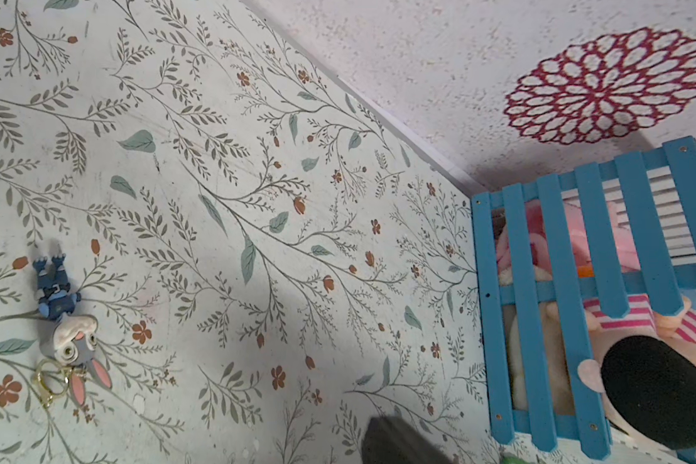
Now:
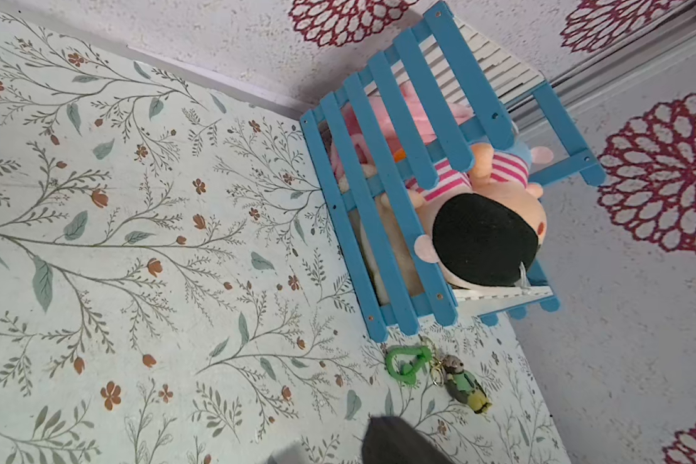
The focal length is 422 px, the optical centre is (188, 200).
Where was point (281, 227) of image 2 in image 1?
[434, 294]
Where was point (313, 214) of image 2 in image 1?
[464, 294]
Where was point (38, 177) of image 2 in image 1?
[259, 169]
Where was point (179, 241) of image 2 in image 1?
[351, 269]
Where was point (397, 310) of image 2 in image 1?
[535, 422]
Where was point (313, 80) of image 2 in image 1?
[496, 164]
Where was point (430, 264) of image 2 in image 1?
[592, 391]
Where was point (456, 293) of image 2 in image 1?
[613, 432]
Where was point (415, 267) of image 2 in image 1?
[570, 388]
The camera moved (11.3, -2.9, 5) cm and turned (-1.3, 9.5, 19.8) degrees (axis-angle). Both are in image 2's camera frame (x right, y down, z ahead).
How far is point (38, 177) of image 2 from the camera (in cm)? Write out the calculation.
In image 1: (259, 169)
Lens distortion: small
With the camera's turn undone = (259, 169) rotated by (1.3, -9.5, -19.8) degrees = (174, 150)
Shift in x = 174 - 38 = 136 px
Pixels from centre = 174 - 188 = -14 px
Depth = (focal length * move right - pixels from centre * move ahead) / shift = (422 * 11.3 - (-14) * 5) / 136 = (4768.6 - (-70)) / 136 = 4838.6 / 136 = 35.6 cm
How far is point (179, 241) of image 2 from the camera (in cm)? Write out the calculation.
In image 1: (351, 269)
Lens distortion: small
With the camera's turn undone = (351, 269) rotated by (1.3, -9.5, -19.8) degrees = (287, 212)
Shift in x = 287 - 179 = 108 px
Pixels from centre = 287 - 188 = 99 px
Depth = (focal length * move right - pixels from centre * move ahead) / shift = (422 * 11.3 - 99 * 5) / 108 = (4768.6 - 495) / 108 = 4273.6 / 108 = 39.6 cm
